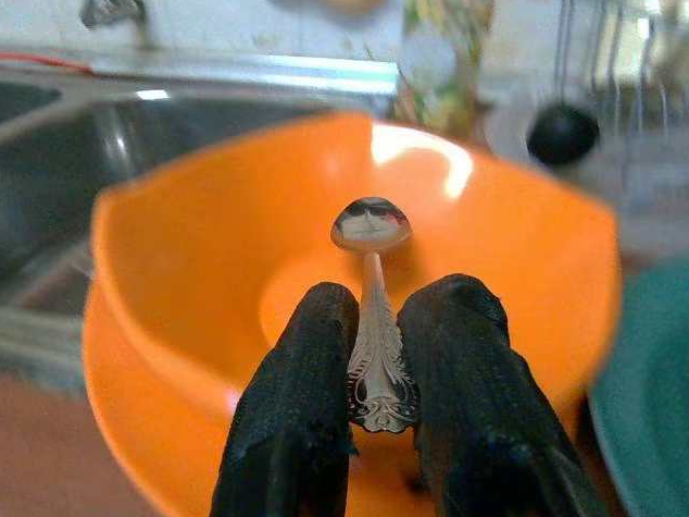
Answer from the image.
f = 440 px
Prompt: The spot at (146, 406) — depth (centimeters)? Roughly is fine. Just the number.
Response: 16

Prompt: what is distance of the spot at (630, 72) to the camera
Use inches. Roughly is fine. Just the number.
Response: 15

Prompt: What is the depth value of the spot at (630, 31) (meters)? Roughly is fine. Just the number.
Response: 0.37

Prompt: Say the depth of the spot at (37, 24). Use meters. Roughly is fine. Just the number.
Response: 0.64

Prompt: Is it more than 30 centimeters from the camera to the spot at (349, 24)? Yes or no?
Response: Yes.

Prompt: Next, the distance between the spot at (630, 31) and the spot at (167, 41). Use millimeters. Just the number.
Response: 550

